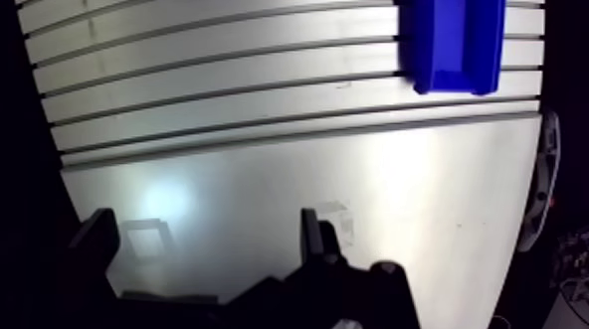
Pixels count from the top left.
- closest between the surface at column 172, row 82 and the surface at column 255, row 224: The surface at column 172, row 82.
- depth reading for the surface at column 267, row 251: 61.9cm.
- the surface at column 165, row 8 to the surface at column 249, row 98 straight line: 17.1cm.
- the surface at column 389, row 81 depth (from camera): 51.4cm.
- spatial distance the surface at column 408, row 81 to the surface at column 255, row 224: 32.0cm.
